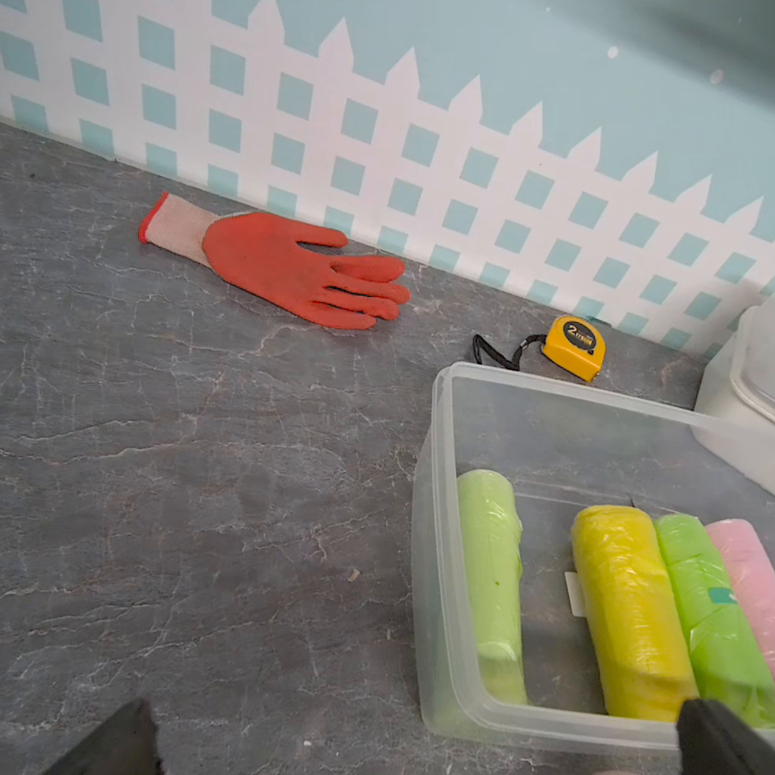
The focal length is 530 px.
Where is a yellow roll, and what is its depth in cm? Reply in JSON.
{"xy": [618, 558], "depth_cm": 33.8}
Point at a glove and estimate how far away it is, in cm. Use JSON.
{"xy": [333, 291], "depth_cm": 46.3}
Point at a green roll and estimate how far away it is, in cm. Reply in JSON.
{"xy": [733, 676], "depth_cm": 31.8}
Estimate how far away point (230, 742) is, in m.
0.262
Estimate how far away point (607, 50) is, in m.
0.447
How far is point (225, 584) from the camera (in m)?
0.305
